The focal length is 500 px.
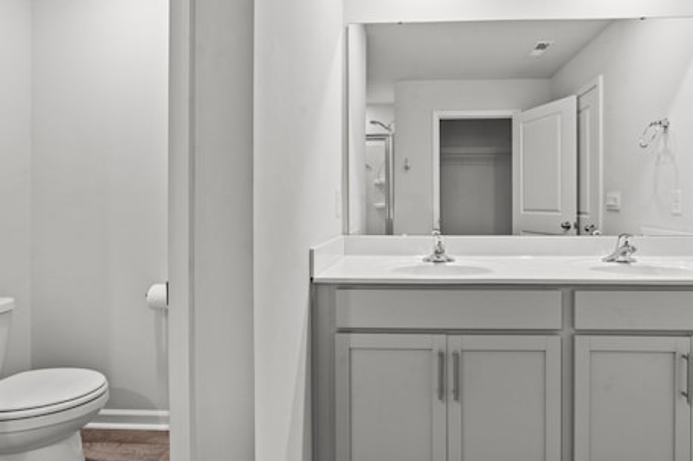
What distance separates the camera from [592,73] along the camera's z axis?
217cm

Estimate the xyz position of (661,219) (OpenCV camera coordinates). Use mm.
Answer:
(1435, -50, 2146)

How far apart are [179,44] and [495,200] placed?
159 centimetres

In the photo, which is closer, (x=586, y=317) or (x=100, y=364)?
(x=586, y=317)

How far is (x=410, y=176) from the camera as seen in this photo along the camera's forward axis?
7.67 feet

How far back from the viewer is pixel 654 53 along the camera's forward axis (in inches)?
83.3

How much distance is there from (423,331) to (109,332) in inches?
49.8

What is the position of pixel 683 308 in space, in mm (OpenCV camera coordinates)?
(1130, 263, 1592)

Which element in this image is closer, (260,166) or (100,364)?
(260,166)

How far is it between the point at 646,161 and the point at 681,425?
1.13 meters

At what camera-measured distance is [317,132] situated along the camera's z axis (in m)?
1.85

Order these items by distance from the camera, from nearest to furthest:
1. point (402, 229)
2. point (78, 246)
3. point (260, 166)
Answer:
point (260, 166) → point (78, 246) → point (402, 229)

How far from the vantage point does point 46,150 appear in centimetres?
188

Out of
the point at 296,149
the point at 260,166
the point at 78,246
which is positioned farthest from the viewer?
the point at 78,246

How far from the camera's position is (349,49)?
2.32 meters

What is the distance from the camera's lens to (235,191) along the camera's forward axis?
116cm

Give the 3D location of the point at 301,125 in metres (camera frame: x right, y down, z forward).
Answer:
(-0.14, -0.33, 1.60)

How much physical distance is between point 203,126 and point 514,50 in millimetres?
1657

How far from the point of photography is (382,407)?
1748mm

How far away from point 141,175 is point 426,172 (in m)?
1.21

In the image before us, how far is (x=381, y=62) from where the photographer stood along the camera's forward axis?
232 cm

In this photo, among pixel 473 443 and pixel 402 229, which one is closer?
pixel 473 443

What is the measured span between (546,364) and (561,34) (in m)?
1.49
